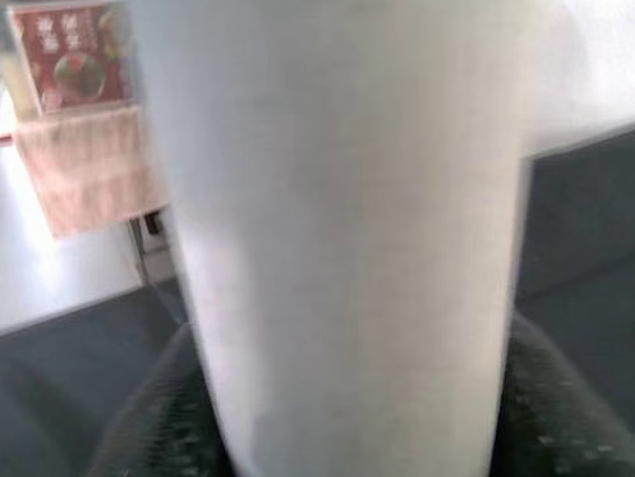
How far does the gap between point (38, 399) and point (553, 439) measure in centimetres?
33.7

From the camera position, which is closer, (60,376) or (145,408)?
(145,408)

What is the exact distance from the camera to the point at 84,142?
0.937m

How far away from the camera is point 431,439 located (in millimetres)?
55

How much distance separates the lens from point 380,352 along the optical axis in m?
0.053

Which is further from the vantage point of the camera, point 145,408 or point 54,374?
point 54,374

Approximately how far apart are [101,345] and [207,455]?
33.2cm

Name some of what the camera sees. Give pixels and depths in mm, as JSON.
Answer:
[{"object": "leg", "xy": [339, 209], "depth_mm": 52}]

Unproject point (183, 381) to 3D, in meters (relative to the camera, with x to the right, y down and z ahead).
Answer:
(-0.017, 0.018, 0.065)

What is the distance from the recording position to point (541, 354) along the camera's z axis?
0.066 meters

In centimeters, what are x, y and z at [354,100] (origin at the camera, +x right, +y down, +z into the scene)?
(0.3, -1.3, 4.8)

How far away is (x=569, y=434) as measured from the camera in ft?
0.186

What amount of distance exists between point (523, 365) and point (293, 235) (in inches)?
1.34

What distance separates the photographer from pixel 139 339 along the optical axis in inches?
14.06

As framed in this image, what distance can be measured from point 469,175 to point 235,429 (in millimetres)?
39

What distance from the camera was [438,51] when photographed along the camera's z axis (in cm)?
4.9

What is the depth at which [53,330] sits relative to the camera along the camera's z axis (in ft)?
1.224
